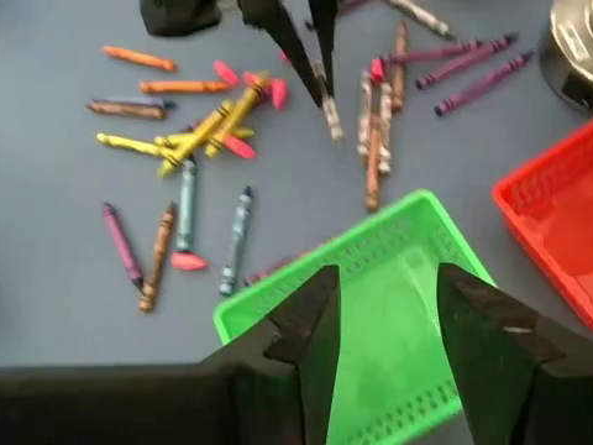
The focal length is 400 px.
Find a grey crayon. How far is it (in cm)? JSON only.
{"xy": [247, 197], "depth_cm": 32.1}
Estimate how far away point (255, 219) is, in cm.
32.1
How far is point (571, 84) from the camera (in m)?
0.29
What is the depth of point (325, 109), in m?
0.29
